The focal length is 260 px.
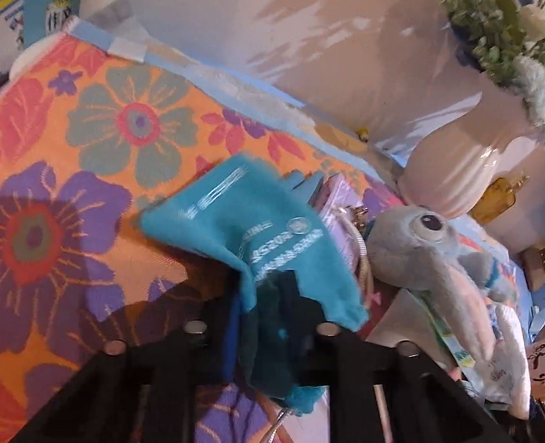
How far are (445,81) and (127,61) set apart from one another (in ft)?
1.093

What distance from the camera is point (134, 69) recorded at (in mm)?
159

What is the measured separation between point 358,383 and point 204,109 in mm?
194

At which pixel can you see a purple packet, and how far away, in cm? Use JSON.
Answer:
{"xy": [334, 198], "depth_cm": 16.3}

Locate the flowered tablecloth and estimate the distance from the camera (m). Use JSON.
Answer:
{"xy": [49, 190], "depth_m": 0.105}

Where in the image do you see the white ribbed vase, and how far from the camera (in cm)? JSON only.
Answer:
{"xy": [469, 164], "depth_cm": 19.1}

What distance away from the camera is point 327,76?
0.261 meters

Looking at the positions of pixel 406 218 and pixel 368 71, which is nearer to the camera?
pixel 406 218

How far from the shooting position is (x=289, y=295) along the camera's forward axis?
0.330 ft

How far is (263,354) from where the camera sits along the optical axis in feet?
0.320

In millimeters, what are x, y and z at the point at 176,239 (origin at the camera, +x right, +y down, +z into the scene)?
(-45, 9, 119)

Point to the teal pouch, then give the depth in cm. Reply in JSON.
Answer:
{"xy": [259, 233], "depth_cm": 13.0}

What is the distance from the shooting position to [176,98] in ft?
0.569

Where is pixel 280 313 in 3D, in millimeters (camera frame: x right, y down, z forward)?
(3, 37, 101)

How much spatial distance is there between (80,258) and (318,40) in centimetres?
28.3

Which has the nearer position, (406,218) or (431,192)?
(406,218)

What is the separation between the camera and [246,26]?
0.220m

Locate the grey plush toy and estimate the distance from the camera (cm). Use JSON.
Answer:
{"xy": [422, 250], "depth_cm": 12.9}

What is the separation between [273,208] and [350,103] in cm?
21.7

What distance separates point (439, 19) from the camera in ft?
0.571

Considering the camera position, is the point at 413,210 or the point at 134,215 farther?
the point at 413,210

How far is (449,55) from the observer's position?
20.4cm
